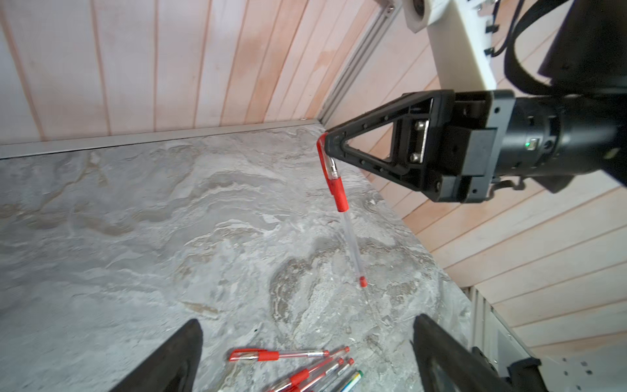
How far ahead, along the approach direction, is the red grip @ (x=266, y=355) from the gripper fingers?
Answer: 10.9 centimeters
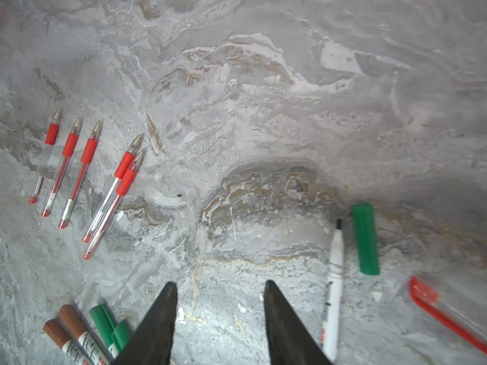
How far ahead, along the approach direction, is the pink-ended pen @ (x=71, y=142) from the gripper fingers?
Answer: 21.4 centimeters
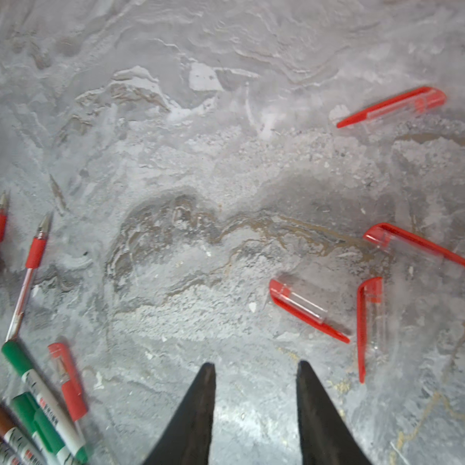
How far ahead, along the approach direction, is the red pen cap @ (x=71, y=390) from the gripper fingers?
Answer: 7.7 centimeters
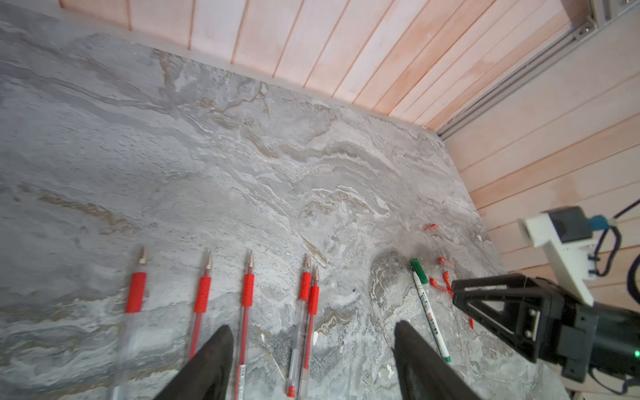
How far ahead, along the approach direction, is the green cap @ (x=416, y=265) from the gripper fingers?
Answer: 23.3 centimeters
